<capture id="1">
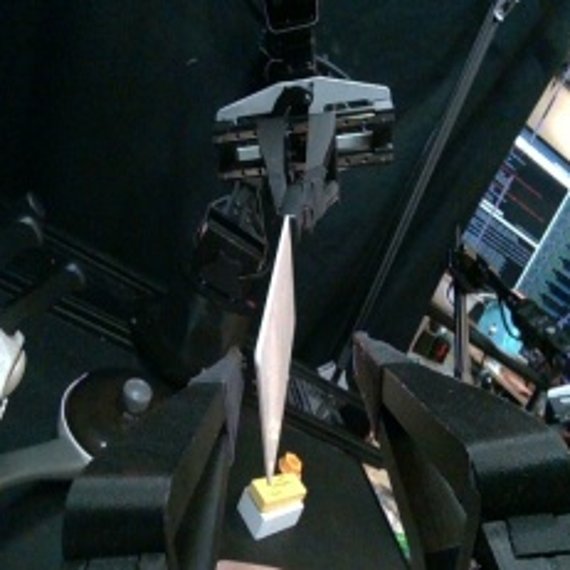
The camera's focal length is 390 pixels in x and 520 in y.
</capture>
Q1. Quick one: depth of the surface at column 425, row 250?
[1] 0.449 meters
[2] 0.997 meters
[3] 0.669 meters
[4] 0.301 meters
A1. 2

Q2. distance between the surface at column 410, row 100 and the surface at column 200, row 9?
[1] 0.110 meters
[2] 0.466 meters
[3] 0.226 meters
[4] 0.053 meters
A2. 2

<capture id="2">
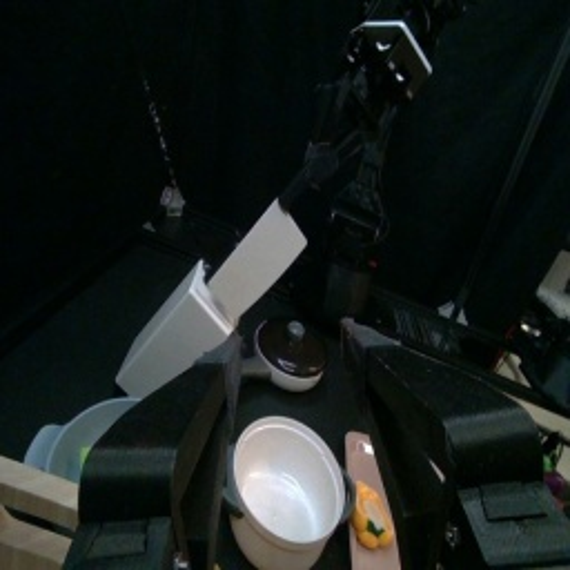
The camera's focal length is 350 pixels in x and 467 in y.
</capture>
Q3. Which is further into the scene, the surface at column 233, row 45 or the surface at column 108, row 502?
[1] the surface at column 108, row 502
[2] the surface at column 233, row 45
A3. 2

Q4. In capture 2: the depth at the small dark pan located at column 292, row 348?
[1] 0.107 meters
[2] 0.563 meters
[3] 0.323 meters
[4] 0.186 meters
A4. 2

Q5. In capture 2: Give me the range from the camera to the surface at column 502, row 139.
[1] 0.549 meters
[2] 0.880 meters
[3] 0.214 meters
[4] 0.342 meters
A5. 2

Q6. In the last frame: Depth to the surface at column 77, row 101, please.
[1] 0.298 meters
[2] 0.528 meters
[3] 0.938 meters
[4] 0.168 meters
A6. 2

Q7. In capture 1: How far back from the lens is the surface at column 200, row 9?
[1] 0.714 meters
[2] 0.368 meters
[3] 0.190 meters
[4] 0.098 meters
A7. 1

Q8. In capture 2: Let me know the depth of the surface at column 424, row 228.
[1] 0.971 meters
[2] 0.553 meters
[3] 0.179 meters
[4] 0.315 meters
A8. 1

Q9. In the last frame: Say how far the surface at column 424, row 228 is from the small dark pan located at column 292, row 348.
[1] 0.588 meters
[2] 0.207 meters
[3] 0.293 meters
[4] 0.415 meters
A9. 1

